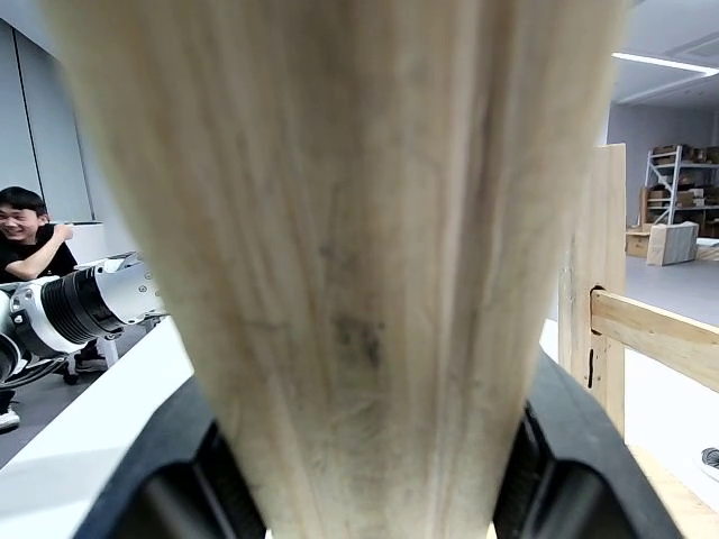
* **distance from camera to the point at 502,270:** 5 centimeters
* **camera range to the point at 407,120:** 4 centimeters
* **the point at 363,100/the point at 618,241 farther from lens:** the point at 618,241
* **the point at 347,347 observed depth:** 5 centimeters
